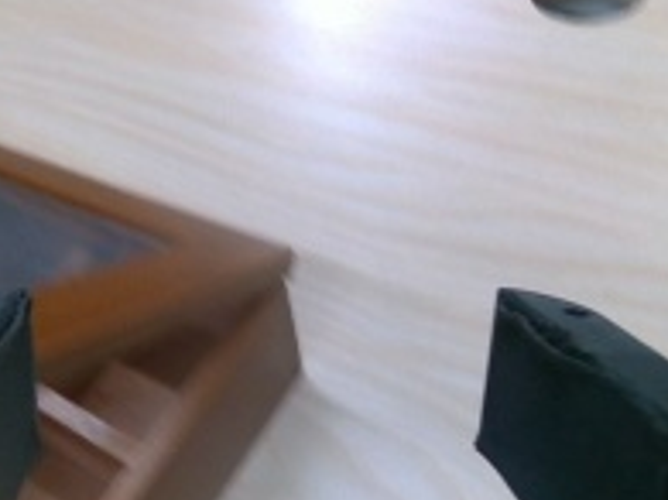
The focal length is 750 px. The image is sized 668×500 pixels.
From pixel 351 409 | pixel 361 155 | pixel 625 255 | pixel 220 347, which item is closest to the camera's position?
pixel 220 347

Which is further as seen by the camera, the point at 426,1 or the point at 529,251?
the point at 426,1

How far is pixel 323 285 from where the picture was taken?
0.934 feet

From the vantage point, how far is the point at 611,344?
9.0 cm

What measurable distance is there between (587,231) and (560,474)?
0.702 ft

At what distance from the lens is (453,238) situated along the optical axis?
0.967ft

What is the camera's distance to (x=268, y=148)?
0.335 m

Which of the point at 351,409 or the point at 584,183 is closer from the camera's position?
the point at 351,409

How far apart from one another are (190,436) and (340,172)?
5.90 inches

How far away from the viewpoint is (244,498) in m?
0.235

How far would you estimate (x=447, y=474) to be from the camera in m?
0.237

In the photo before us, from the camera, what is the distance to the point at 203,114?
0.354m

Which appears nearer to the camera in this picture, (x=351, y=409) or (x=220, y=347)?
(x=220, y=347)

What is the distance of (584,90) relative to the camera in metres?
0.338

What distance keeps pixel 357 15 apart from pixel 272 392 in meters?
0.221

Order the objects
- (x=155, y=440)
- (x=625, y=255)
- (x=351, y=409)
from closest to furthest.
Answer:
(x=155, y=440)
(x=351, y=409)
(x=625, y=255)

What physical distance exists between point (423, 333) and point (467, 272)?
0.031 m

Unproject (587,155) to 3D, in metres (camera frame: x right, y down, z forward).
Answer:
(0.096, -0.036, 0.315)

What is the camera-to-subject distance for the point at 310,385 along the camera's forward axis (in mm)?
259

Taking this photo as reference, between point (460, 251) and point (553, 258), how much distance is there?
1.24 inches

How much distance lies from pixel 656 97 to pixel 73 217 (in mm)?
238

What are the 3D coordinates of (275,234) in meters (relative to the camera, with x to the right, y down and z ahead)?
(-0.024, -0.006, 0.302)

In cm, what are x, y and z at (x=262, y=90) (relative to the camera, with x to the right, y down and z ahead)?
(-3.5, -7.6, 36.0)
